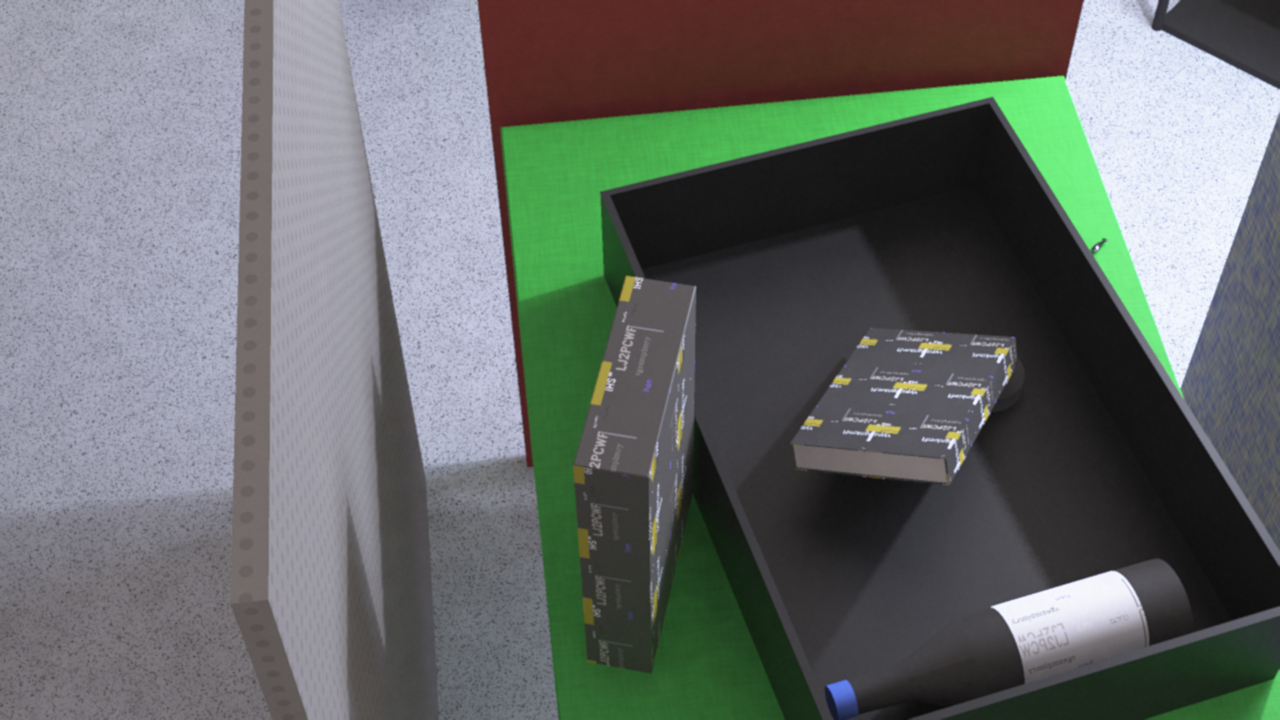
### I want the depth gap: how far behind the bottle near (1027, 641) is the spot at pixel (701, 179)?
By about 0.27 m.

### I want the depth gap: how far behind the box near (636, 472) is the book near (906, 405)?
By about 0.29 m.

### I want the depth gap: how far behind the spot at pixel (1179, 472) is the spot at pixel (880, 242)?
By about 0.24 m.

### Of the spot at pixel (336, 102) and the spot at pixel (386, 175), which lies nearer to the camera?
The closer one is the spot at pixel (336, 102).

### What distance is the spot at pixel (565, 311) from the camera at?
Maybe 1.80 m.

